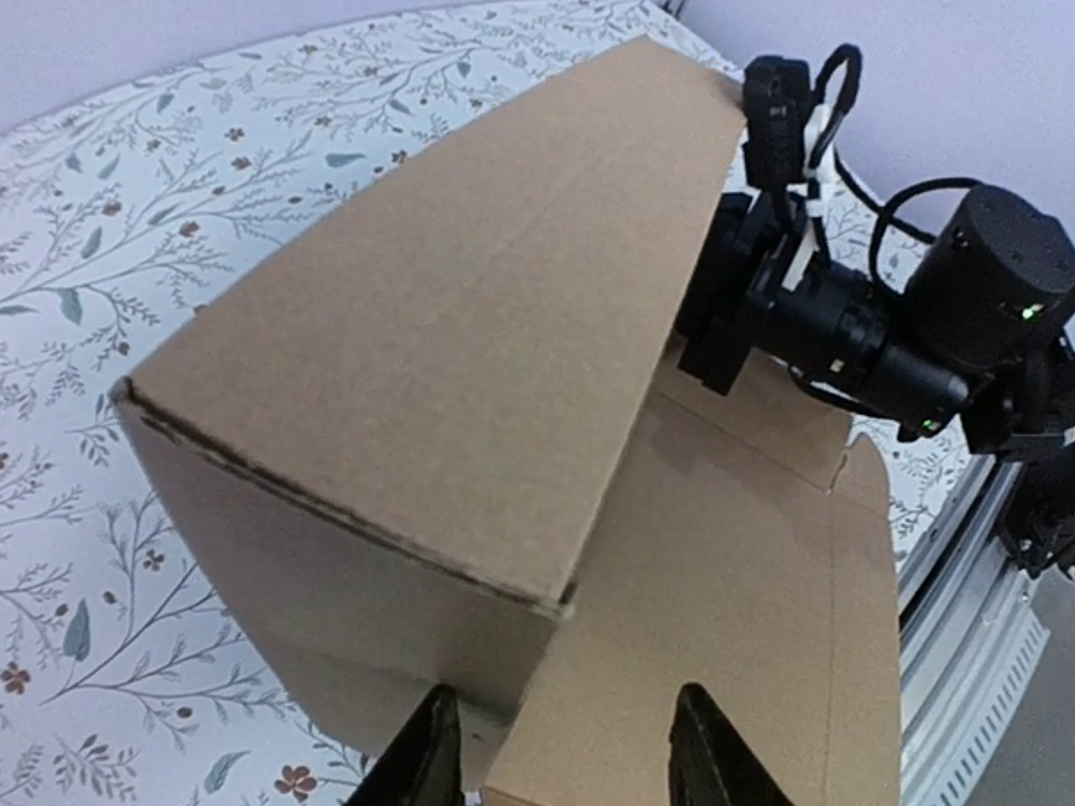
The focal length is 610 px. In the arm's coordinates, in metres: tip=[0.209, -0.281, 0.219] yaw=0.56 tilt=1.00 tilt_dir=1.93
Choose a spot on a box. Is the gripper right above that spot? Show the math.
Box: at (379, 438)
Spot straight below the gripper: (437, 719)
Error right in the image ≈ -0.035 m
Error up in the image ≈ 0.031 m
Image right, in the arm's axes = (cos(yaw), sin(yaw)) = (cos(0.56), sin(0.56)) = (0.847, 0.531)
Image up, in the arm's axes = (-sin(yaw), cos(yaw)) = (-0.531, 0.847)
Move = error right · image right + error up · image up = -0.035 · (0.847, 0.531) + 0.031 · (-0.531, 0.847) = (-0.046, 0.008) m
Goal = tip + move = (0.209, -0.281) + (-0.046, 0.008) = (0.163, -0.273) m
Distance to move = √((-0.046)² + 0.008²) = 0.047 m
Lined up (within 0.02 m)? 0.047 ≥ 0.02, so no
